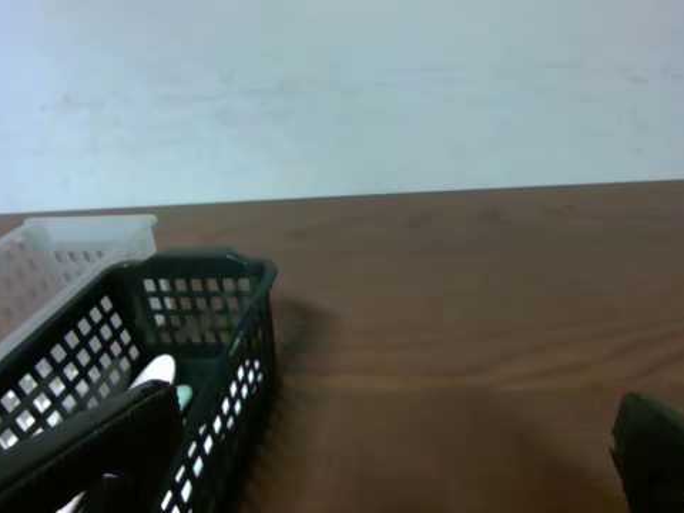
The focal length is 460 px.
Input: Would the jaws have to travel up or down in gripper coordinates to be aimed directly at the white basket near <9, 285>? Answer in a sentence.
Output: To aim directly at the white basket near <9, 285>, the end effector must shift, in its own frame, down.
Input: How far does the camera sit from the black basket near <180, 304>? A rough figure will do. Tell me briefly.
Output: Roughly 34cm from the viewpoint.
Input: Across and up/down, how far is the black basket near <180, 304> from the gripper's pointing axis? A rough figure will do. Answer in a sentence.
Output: Move the gripper 16cm to the left and 10cm down.
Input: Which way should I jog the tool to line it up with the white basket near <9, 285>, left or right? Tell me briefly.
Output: Confirmed: left.
